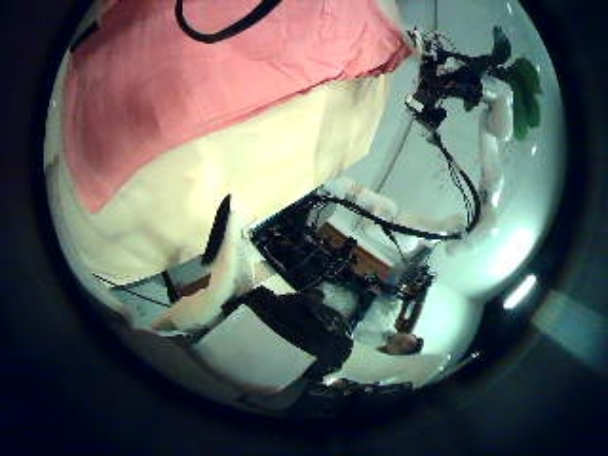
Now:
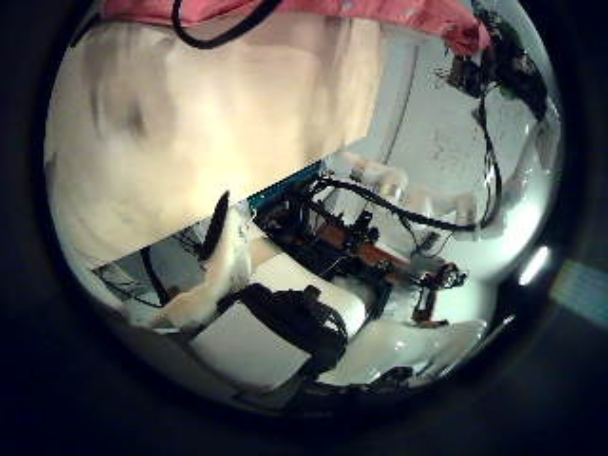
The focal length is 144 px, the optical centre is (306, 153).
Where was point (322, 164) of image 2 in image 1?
[320, 188]
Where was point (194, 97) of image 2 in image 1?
[203, 178]
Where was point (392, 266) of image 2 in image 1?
[377, 279]
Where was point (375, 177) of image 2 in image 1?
[367, 200]
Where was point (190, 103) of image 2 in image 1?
[201, 183]
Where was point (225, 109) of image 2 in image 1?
[229, 179]
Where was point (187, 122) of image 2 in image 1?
[200, 195]
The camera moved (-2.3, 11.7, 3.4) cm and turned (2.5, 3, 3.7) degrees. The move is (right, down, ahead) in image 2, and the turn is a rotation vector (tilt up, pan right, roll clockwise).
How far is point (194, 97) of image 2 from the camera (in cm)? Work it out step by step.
Match in image 1: (203, 178)
Lens distortion: too large to triangulate
Depth by eye ≈ 13.2 cm
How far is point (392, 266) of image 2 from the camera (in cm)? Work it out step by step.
Match in image 1: (377, 279)
Lens distortion: too large to triangulate
Depth by eye ≈ 48.6 cm
